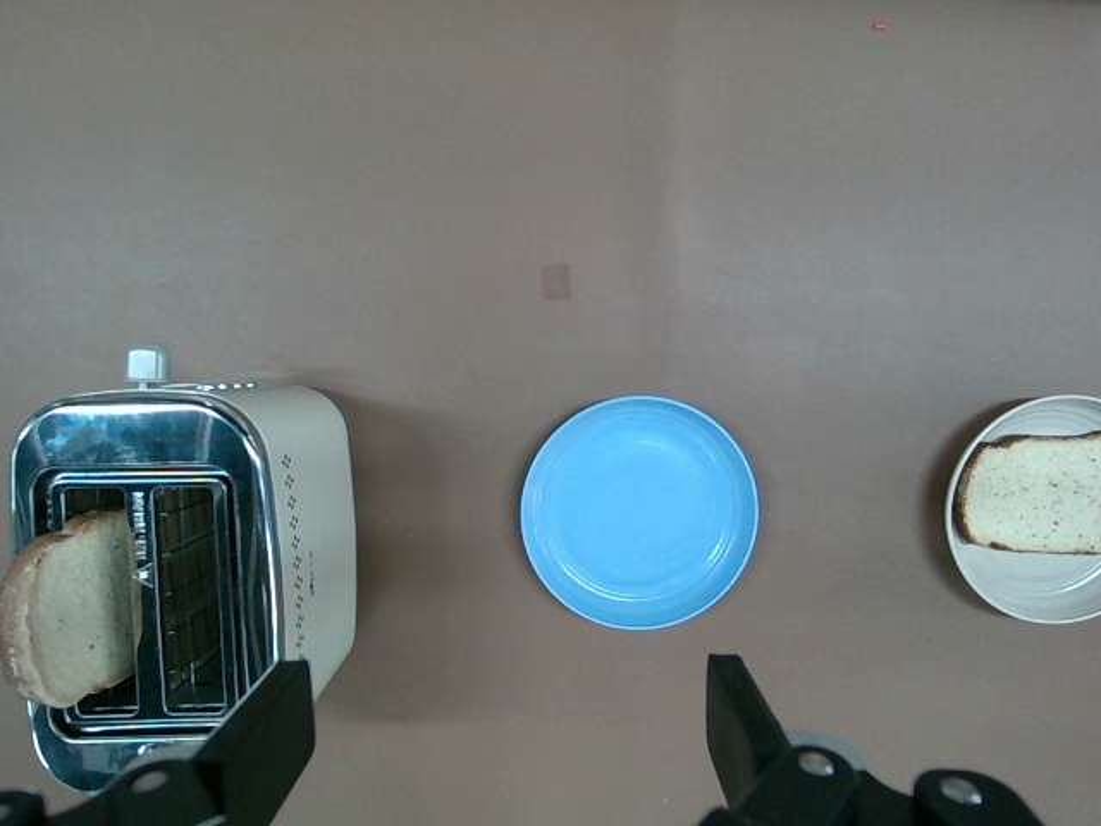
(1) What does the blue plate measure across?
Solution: 19.8 cm
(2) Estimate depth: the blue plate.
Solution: 57.1 cm
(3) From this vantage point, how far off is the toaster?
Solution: 38.8 cm
